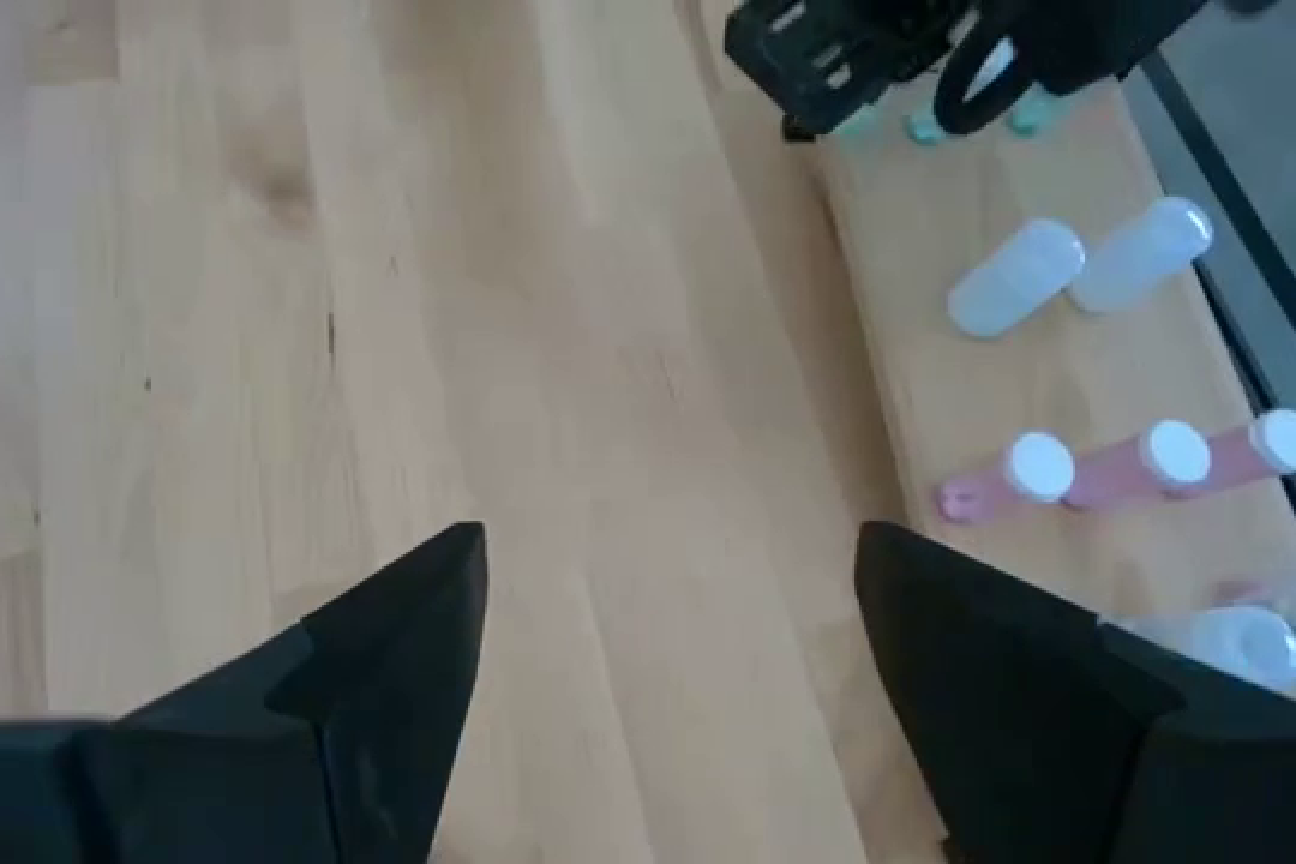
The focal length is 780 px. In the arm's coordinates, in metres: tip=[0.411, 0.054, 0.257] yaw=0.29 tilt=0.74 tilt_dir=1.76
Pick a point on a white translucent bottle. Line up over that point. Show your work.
White translucent bottle: at (1237, 639)
Spot straight below the gripper: (584, 682)
Offset right in the image ≈ 0.242 m
Offset up in the image ≈ 0.010 m
Image right, in the arm's axes = (cos(yaw), sin(yaw)) = (cos(0.29), sin(0.29)) = (0.958, 0.286)
Image up, in the arm's axes = (-sin(yaw), cos(yaw)) = (-0.286, 0.958)
Move = offset right × image right + offset up × image up = 0.242 × (0.958, 0.286) + 0.010 × (-0.286, 0.958) = (0.229, 0.079) m
Target = tip + move = (0.411, 0.054) + (0.229, 0.079) = (0.640, 0.133) m
Length of the move = √(0.229² + 0.079²) = 0.242 m
Lined up before the move (within 0.02 m)? 0.242 ≥ 0.02, so no
